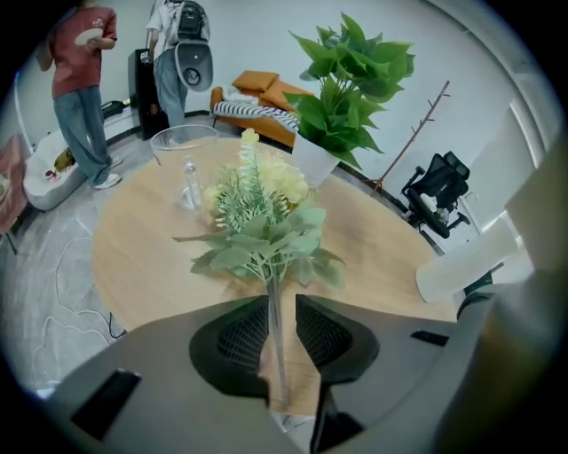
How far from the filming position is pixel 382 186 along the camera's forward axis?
4.963 ft

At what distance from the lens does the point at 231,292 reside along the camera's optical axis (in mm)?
129

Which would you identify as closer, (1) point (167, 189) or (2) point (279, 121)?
(1) point (167, 189)

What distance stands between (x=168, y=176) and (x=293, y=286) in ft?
0.881

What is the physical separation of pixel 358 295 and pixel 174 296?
23.3 cm

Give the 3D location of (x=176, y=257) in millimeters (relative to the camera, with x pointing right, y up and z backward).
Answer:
(-121, -30, -124)

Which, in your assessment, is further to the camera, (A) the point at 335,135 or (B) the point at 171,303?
(A) the point at 335,135

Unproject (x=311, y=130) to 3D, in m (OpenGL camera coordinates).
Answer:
(0.045, 0.165, -0.189)

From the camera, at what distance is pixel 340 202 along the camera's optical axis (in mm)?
291

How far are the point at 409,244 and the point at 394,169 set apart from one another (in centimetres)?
162.6

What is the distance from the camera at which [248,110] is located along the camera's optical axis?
106.2cm

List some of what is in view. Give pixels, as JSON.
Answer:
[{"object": "person", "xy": [83, 90]}, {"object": "blooms", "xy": [262, 199]}]

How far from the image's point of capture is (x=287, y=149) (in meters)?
1.365

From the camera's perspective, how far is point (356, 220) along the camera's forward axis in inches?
10.70

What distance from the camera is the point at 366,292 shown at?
179 millimetres

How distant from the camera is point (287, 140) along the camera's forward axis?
44.63 inches

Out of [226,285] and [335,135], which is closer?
[226,285]

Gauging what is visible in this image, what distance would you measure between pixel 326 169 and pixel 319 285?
208mm
